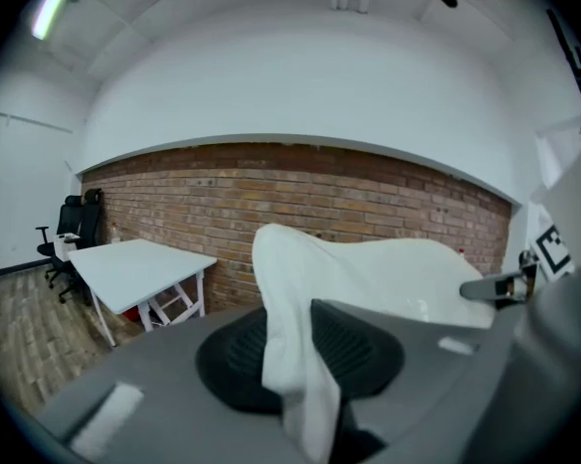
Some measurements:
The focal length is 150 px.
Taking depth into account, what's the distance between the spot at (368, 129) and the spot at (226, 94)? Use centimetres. 77.2
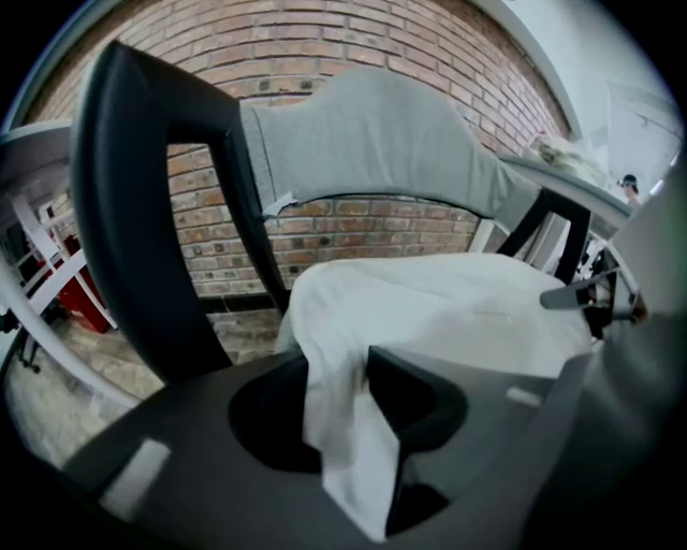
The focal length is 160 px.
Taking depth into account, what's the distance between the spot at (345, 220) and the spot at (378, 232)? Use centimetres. 14.0
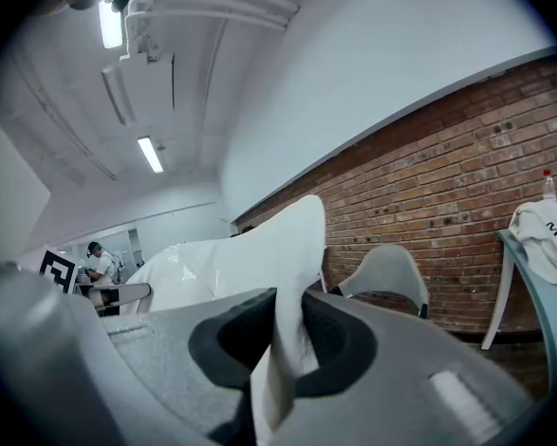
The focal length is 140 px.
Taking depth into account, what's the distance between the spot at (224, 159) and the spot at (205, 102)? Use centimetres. 138.9
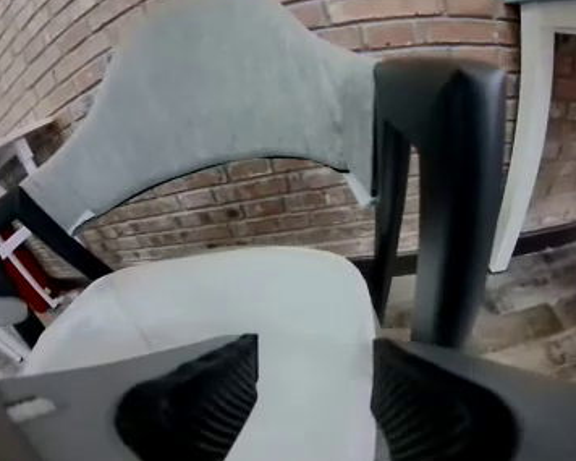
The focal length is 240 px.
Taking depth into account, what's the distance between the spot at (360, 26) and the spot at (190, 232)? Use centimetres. 71.1
